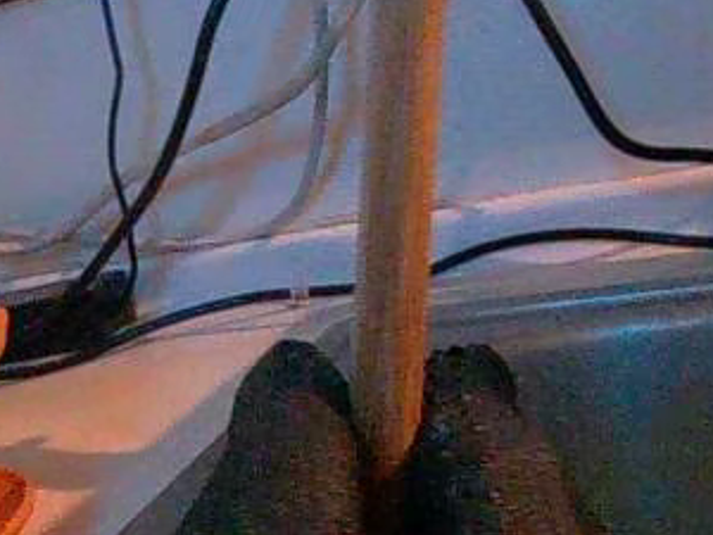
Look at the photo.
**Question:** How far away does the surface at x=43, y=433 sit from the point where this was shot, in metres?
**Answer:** 0.398 metres

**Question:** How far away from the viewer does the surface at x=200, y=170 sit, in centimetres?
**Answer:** 52.0 centimetres

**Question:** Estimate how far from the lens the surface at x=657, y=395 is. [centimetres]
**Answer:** 38.0 centimetres

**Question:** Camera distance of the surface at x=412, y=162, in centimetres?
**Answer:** 7.8 centimetres

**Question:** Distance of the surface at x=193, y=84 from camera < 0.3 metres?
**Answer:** Nope

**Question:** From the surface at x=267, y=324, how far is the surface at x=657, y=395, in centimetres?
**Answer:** 19.5 centimetres

